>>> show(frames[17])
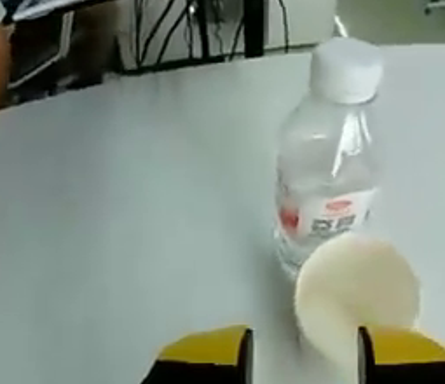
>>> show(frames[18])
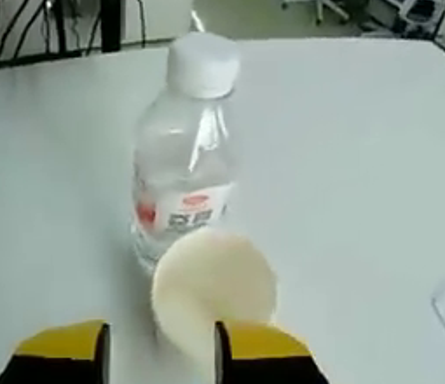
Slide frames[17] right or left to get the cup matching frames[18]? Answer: left
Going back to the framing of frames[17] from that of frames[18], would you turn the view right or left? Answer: left
